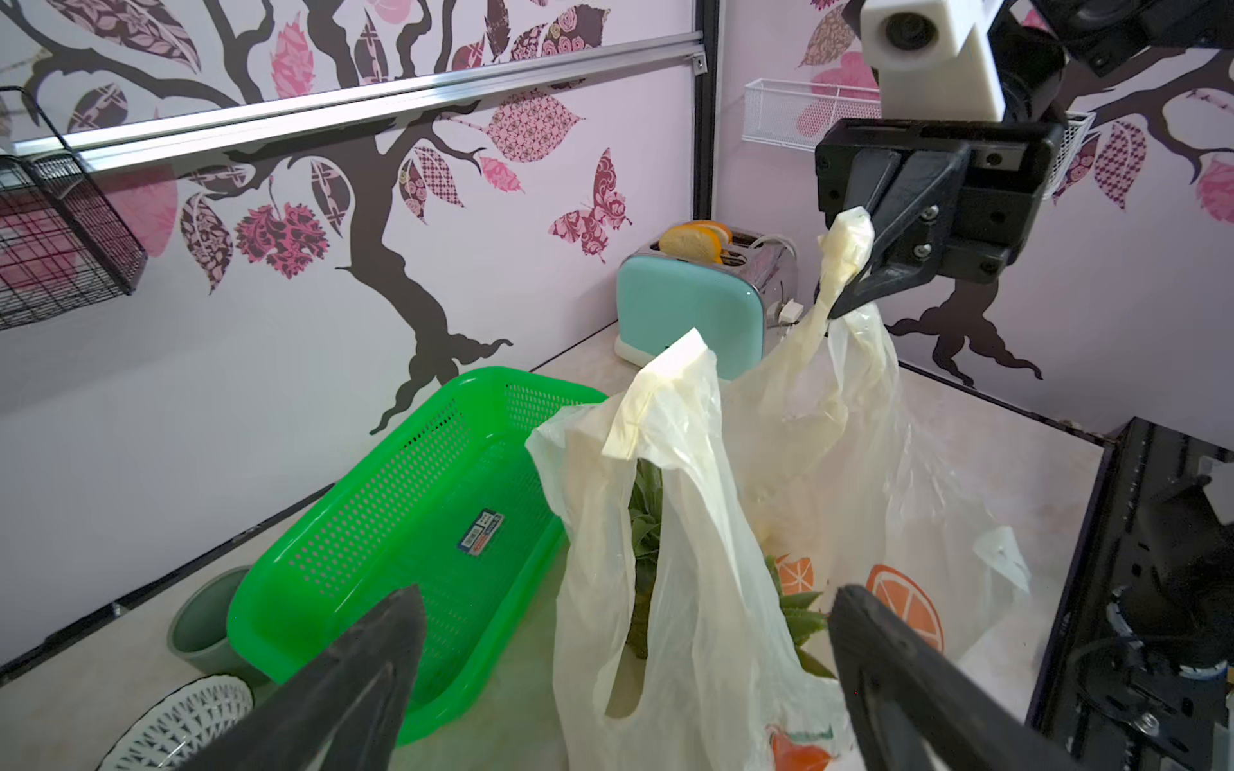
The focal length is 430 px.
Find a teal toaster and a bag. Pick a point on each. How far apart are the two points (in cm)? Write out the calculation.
Teal toaster: pixel (726, 301), depth ≈ 58.3 cm
Bag: pixel (858, 445), depth ≈ 24.6 cm
Difference across the image ≈ 12.7 cm
Depth difference = 58.3 - 24.6 = 33.7 cm
Straight-line distance = √(difference across the image² + depth difference²) = √(12.7² + 33.7²) = 36.0 cm
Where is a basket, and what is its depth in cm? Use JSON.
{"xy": [447, 477], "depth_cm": 58.4}
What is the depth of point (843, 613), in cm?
8.6
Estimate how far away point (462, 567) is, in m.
0.489
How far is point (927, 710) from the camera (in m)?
0.065
